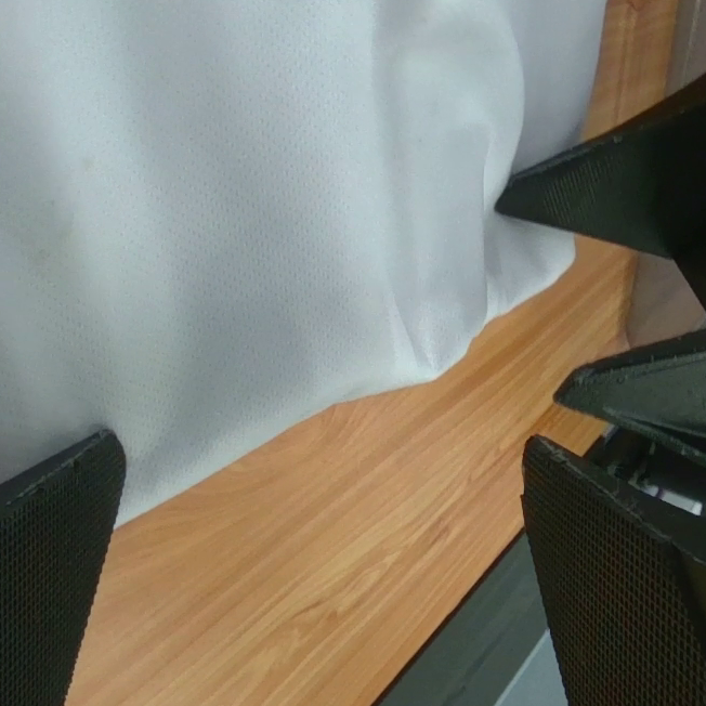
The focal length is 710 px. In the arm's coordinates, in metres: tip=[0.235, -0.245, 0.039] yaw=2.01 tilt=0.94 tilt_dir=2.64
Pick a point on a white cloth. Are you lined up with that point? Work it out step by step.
White cloth: pixel (154, 170)
Spot straight below the gripper: (222, 412)
Offset right in the picture ≈ -0.015 m
Offset up in the picture ≈ 0.058 m
Picture right, in the arm's axes = (cos(yaw), sin(yaw)) = (cos(2.01), sin(2.01)) = (-0.425, 0.905)
Picture up, in the arm's axes = (-sin(yaw), cos(yaw)) = (-0.905, -0.425)
Move = offset right * picture right + offset up * picture up = -0.015 * (-0.425, 0.905) + 0.058 * (-0.905, -0.425) = (-0.046, -0.038) m
Goal = tip + move = (0.235, -0.245) + (-0.046, -0.038) = (0.189, -0.283) m
Distance to move = sqrt((-0.046)^2 + (-0.038)^2) = 0.060 m
Lined up (within 0.02 m)? 0.060 >= 0.02, so no
